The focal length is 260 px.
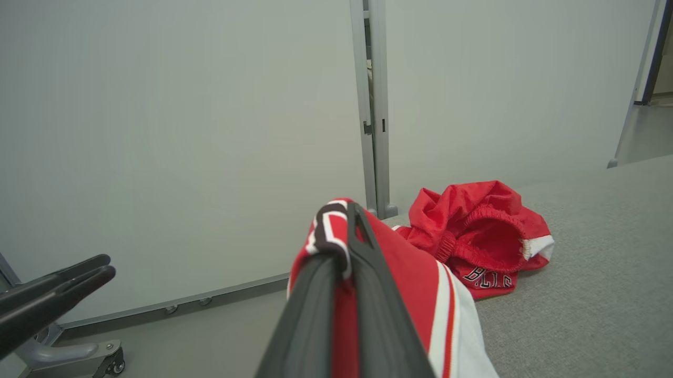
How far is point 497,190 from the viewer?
12.23 inches

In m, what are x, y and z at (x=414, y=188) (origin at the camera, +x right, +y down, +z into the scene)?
(0.238, 0.001, 0.787)

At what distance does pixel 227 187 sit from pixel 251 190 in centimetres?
5.8

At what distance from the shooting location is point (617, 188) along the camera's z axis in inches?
17.95

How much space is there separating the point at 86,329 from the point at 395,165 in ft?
3.42

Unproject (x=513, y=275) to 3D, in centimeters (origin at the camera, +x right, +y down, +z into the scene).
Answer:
(20.6, 10.2, 29.5)

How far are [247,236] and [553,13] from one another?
1.06 meters

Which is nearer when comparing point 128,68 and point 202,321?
point 128,68

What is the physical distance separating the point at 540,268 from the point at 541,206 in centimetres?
18.0

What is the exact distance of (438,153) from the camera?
2.509ft

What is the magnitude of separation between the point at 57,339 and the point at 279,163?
2.720 feet

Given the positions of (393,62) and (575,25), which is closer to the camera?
(393,62)

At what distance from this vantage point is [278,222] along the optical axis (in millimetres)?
727

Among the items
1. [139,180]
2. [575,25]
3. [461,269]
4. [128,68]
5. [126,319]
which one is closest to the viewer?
[461,269]

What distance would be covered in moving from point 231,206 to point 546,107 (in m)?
0.99

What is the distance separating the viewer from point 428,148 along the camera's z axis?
75.2 cm

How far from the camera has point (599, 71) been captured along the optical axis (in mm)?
783

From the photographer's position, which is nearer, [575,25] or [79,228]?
[79,228]

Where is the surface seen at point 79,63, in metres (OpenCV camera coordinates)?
(-0.523, -0.254, 0.491)

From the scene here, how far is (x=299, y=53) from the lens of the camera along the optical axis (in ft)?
1.94

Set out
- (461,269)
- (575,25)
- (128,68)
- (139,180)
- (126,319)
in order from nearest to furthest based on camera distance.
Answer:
(461,269) < (128,68) < (139,180) < (575,25) < (126,319)

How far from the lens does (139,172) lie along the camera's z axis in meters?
0.60

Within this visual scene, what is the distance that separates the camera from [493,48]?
2.246 feet
